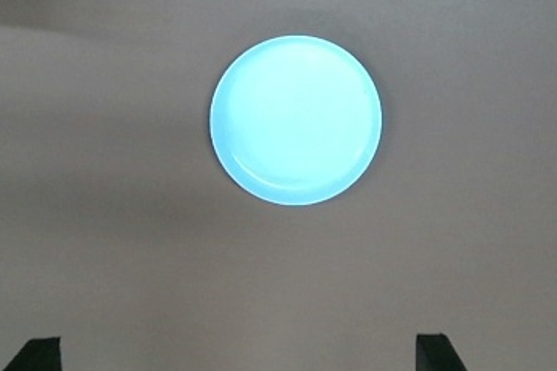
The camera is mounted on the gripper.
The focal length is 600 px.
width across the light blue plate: 0.18 m.
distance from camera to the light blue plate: 0.66 m.
